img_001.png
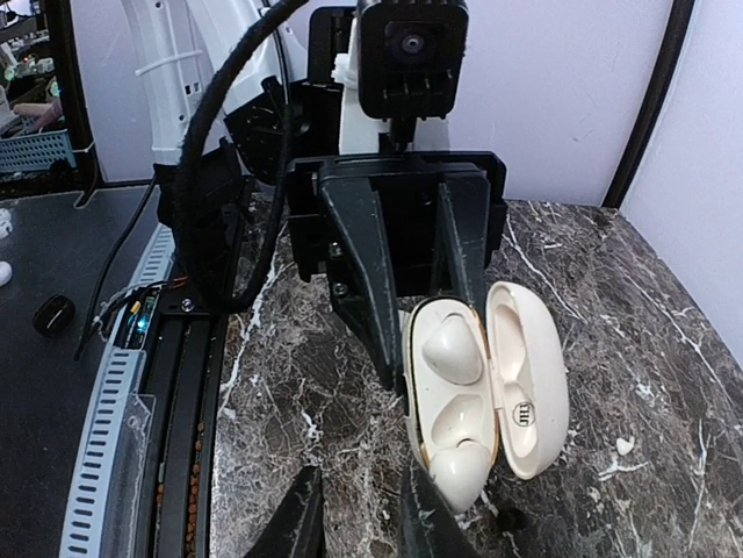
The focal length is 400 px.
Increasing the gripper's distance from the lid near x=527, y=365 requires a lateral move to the left.
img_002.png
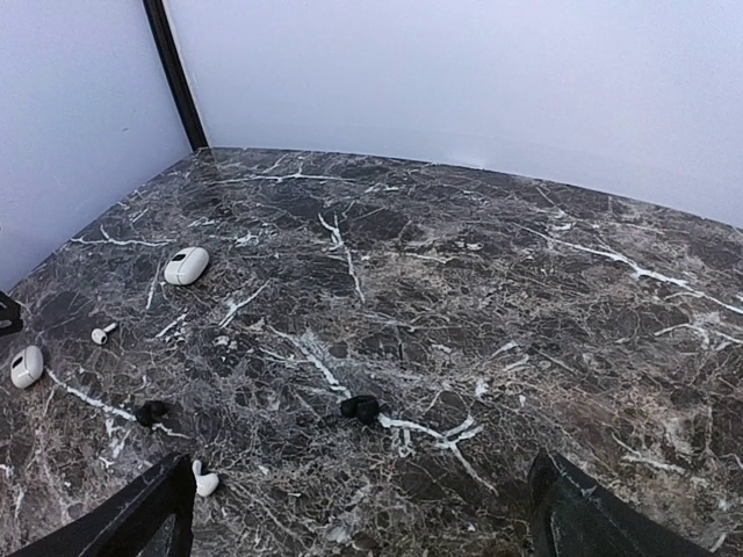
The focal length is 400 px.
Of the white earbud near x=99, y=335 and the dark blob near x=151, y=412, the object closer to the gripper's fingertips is the dark blob.
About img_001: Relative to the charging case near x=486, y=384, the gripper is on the left.
